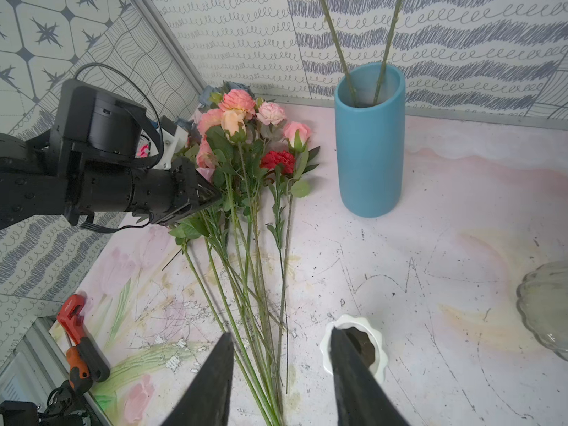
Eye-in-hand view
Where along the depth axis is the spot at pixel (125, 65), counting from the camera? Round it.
About 58 centimeters.
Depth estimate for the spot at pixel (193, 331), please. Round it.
43 centimeters.
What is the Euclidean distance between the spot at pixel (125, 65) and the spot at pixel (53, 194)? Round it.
They're about 54 centimeters apart.
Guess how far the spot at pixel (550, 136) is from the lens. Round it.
38 centimeters from the camera.
